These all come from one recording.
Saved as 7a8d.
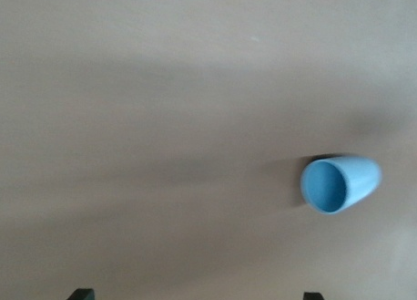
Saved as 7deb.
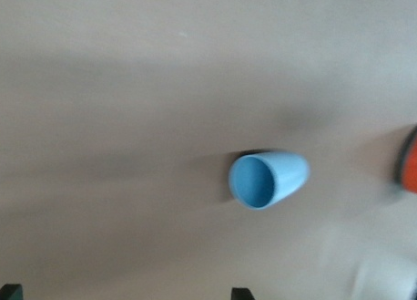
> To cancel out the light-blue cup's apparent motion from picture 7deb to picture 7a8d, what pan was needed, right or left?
Right.
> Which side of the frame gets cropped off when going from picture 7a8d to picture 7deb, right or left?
Left.
